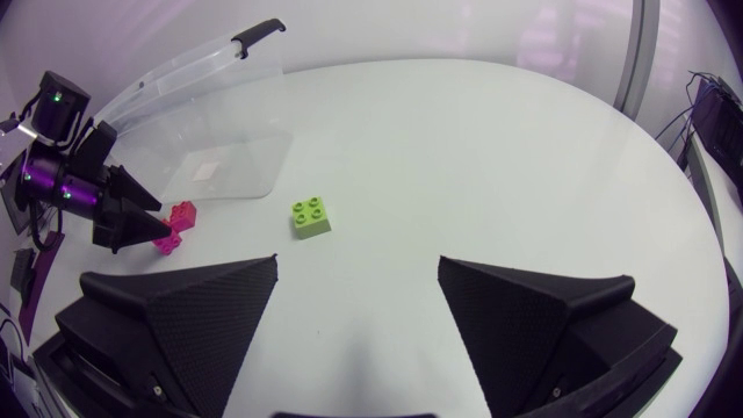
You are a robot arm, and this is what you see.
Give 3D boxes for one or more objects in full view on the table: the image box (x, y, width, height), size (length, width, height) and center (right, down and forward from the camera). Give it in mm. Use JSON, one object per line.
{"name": "green toy brick", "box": [291, 197, 40, 42], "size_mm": [32, 31, 22], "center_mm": [-60, 11, 255]}

